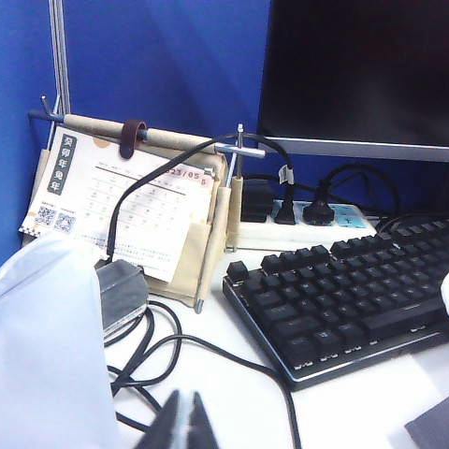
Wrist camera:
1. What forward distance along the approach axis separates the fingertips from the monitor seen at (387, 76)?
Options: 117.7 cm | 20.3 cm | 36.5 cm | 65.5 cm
36.5 cm
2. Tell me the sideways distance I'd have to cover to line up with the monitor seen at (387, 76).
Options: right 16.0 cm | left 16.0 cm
right 16.0 cm
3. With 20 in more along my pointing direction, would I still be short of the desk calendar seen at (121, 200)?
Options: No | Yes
No
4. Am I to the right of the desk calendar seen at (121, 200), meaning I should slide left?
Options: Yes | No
Yes
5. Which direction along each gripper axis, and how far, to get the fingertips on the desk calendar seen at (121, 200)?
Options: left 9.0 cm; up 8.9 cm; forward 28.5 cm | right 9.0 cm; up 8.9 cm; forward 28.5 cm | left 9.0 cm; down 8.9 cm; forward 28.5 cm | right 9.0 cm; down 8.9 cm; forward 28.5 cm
left 9.0 cm; down 8.9 cm; forward 28.5 cm
